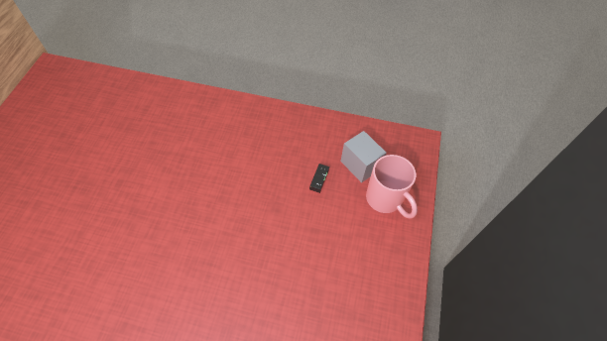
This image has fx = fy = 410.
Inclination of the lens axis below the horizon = 58 deg
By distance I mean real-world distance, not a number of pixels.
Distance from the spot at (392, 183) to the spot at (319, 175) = 15.5 centimeters
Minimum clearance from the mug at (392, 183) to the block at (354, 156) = 1.4 centimeters
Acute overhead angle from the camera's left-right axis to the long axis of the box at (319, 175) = 70 deg
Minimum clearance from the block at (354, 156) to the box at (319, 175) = 3.6 centimeters
